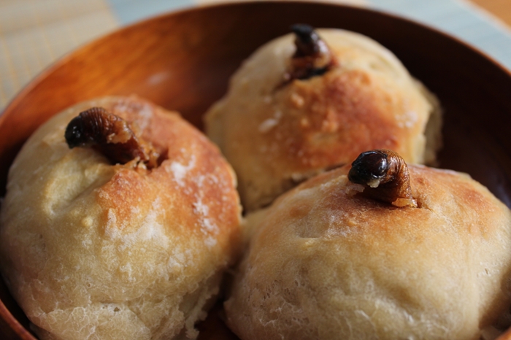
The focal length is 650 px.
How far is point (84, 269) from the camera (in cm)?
16.9
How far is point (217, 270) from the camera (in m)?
0.185
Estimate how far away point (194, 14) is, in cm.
26.1
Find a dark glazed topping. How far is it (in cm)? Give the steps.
Pixel: (109, 137)
Endpoints: (71, 121), (157, 158)
Size in pixels = sqrt((157 - 71)^2 + (158 - 121)^2) = 94 px
Actual size: about 2.6 cm
Distance = focal length * actual size / size in pixels = 650 * 2.6 / 94 = 18.0 cm
